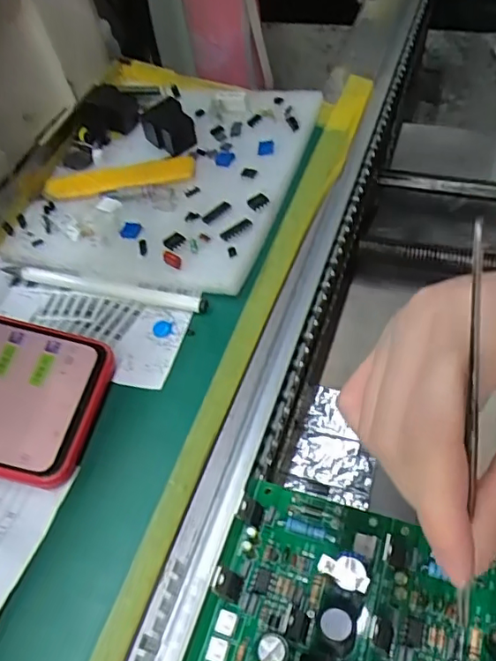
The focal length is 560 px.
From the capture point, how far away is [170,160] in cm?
36.2

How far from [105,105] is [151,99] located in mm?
38

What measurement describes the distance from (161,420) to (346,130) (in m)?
0.23

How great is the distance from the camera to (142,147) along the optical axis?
387 millimetres

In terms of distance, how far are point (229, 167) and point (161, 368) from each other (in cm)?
15.0

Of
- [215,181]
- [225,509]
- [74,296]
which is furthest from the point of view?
[215,181]

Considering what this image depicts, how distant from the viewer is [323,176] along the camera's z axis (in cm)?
34.8

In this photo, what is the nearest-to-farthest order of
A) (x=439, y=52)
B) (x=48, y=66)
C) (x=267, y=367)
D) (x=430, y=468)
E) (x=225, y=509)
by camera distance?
(x=430, y=468) → (x=225, y=509) → (x=267, y=367) → (x=48, y=66) → (x=439, y=52)

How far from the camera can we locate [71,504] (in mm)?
247

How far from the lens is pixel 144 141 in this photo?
38.8cm

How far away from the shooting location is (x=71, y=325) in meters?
0.31

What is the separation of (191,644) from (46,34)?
47.5 cm

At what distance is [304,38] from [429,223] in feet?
0.95

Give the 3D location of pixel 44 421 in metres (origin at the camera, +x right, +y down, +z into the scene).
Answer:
(-0.094, 0.042, 0.256)

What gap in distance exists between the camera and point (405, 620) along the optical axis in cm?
21.0

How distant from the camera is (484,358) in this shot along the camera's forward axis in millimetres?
146

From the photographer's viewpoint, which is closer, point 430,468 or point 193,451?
point 430,468

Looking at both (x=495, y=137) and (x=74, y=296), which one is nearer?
(x=74, y=296)

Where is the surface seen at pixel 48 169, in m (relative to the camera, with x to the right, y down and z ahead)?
(-0.135, -0.108, 0.377)

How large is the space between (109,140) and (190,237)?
0.12 meters

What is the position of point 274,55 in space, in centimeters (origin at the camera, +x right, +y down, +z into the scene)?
(2.9, -31.2, 64.3)

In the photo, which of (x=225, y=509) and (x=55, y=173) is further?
(x=55, y=173)

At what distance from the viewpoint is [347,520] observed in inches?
9.33
